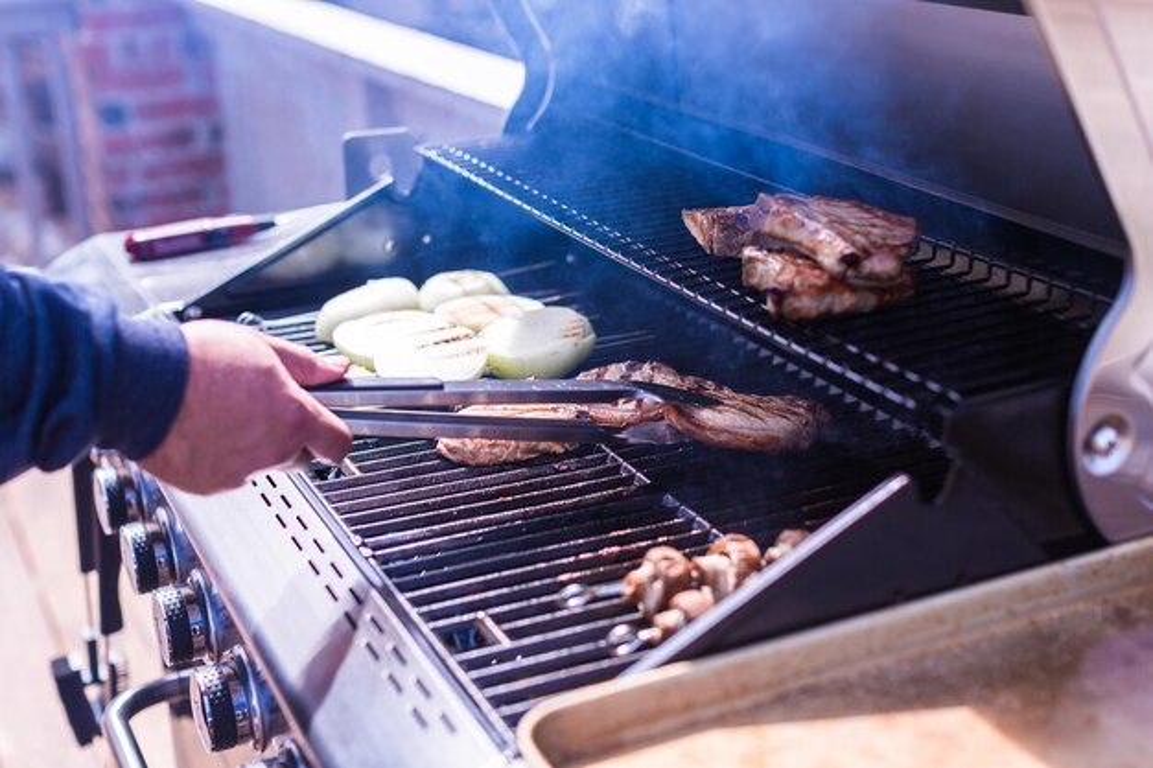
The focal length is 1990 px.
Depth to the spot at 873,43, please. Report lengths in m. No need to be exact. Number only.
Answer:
1.7
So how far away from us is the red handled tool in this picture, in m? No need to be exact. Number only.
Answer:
2.0
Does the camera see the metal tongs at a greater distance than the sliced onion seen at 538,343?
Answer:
no
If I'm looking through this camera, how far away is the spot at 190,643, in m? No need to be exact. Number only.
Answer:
1.5
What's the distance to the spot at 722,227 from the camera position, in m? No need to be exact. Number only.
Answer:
1.6
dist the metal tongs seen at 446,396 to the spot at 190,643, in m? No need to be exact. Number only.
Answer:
0.3
